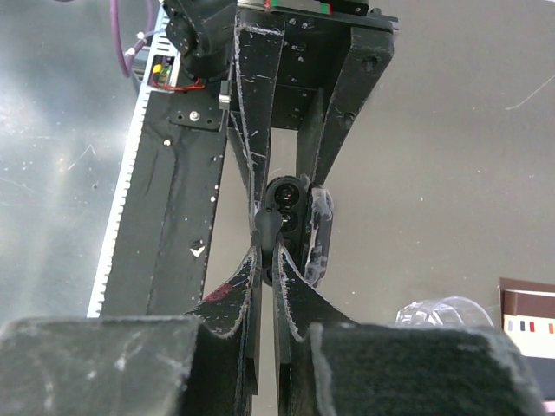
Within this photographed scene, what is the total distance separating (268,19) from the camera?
0.483ft

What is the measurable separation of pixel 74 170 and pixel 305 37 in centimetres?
39.0

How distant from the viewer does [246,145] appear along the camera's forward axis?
0.186 meters

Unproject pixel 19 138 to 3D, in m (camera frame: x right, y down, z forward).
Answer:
(-0.335, -0.094, 0.436)

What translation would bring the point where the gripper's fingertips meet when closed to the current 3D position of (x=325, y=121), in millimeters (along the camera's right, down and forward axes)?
(30, -68, 33)

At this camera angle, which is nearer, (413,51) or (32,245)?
(32,245)

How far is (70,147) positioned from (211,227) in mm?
212

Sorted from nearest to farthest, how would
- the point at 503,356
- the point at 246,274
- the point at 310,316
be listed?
the point at 503,356 → the point at 310,316 → the point at 246,274

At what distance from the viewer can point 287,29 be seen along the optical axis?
15.7 cm

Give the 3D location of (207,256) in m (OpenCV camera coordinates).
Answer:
(-0.089, 0.059, 0.434)

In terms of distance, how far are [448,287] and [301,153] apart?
1.152 ft

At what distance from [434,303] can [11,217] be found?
1.797 ft

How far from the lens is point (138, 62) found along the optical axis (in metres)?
0.484

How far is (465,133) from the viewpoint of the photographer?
520 mm

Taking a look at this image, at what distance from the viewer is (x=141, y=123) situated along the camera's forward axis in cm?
46.0

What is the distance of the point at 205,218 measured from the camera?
0.444 meters

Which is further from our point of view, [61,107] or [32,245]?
[61,107]

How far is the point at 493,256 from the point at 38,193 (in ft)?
2.023

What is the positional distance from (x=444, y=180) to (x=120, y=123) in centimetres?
46.5

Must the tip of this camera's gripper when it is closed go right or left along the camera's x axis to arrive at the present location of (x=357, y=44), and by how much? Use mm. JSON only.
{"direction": "right", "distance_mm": 40}

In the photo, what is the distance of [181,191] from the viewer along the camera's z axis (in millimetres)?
447

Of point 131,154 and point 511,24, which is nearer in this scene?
point 131,154

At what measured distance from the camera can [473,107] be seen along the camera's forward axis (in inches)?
20.96

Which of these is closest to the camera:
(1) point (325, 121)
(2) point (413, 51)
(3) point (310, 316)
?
(3) point (310, 316)

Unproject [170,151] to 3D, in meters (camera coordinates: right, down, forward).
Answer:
(-0.143, -0.080, 0.455)

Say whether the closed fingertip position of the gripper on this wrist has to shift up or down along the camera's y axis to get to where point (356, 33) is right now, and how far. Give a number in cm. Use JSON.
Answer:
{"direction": "up", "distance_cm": 10.1}

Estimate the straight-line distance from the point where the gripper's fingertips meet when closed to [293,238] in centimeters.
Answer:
4.9
